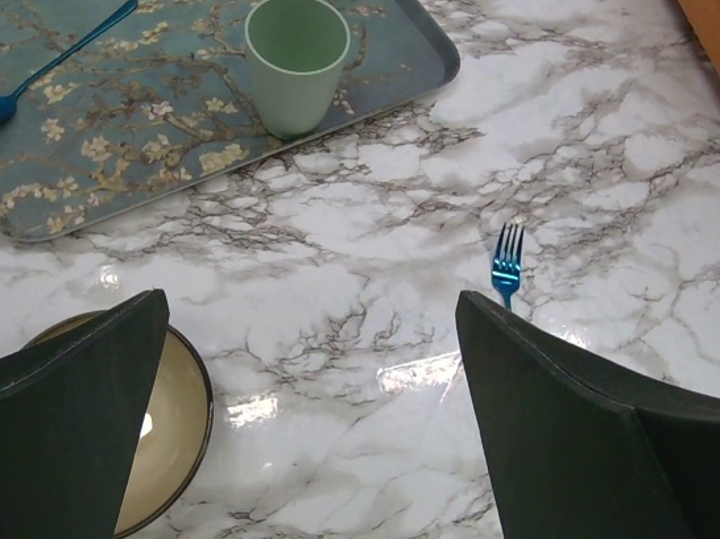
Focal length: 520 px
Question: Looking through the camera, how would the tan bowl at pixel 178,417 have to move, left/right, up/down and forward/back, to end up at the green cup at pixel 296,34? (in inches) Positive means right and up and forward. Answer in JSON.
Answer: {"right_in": 3.0, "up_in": 11.3, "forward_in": 2.5}

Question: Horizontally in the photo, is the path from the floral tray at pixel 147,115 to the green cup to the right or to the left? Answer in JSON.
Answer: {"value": "right"}

